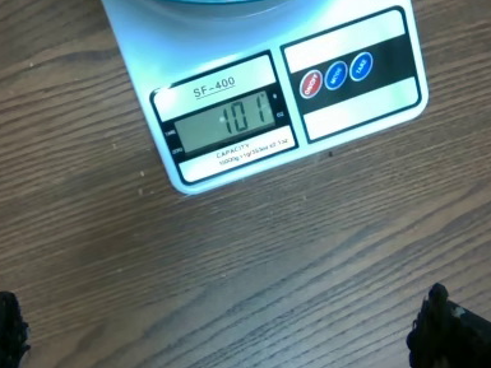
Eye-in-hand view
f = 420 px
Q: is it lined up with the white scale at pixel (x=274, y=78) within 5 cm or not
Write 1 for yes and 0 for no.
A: 1
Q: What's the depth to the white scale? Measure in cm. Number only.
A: 22.2
